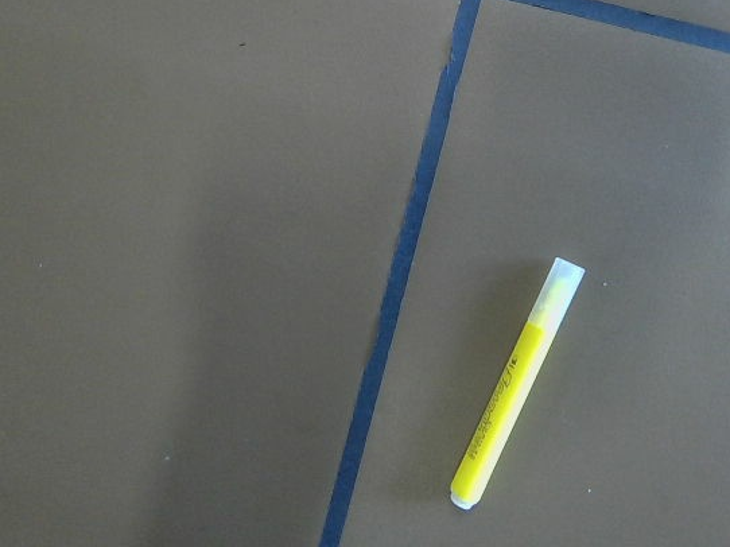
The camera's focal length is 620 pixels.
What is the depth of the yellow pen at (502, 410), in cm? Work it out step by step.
Real size: about 13.4 cm
Opposite edges: (459, 505), (570, 263)
Size in pixels = sqrt((570 - 459)^2 + (505 - 263)^2) = 266 px
Depth = focal length * real size / size in pixels = 620 * 13.4 / 266 = 31.2 cm
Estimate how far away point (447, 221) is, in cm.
32.1
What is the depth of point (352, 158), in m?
0.322
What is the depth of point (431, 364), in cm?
32.1
